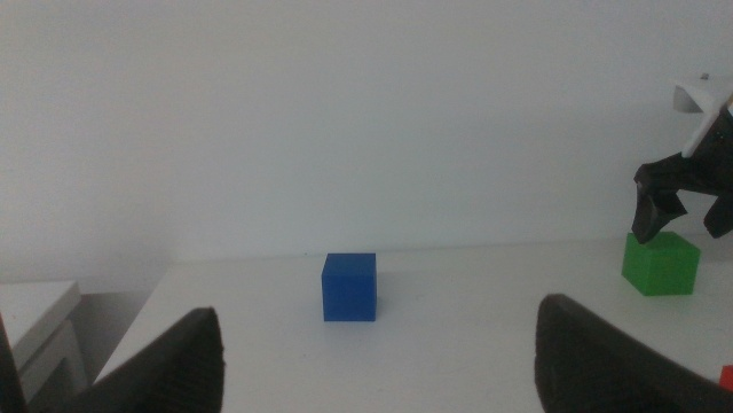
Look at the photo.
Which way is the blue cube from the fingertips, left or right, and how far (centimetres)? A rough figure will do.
Left by 2 cm

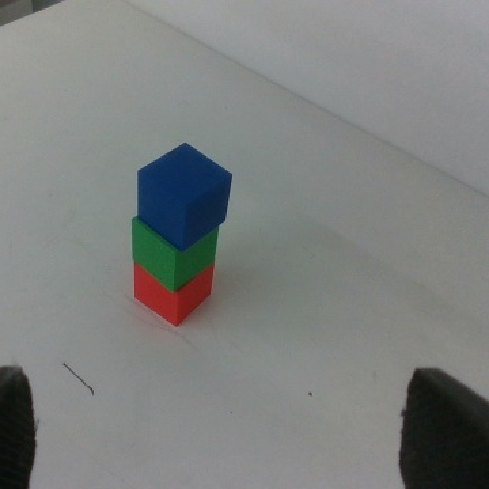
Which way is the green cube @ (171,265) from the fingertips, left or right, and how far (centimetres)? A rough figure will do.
Left by 2 cm

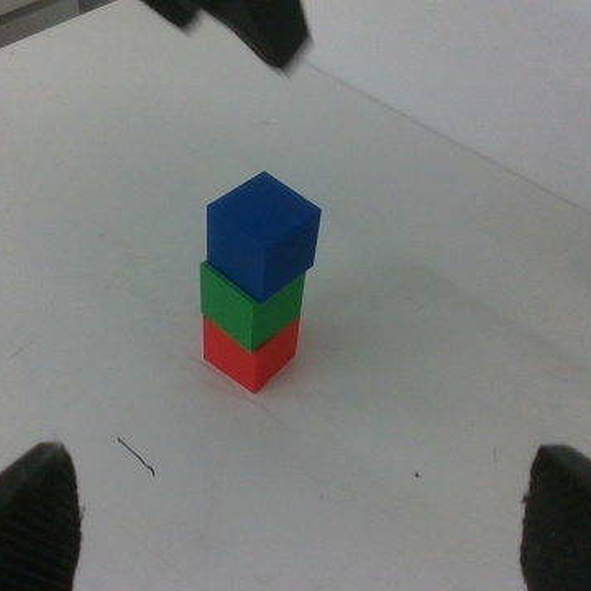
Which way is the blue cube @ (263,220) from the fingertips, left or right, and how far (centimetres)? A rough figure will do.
Left by 1 cm

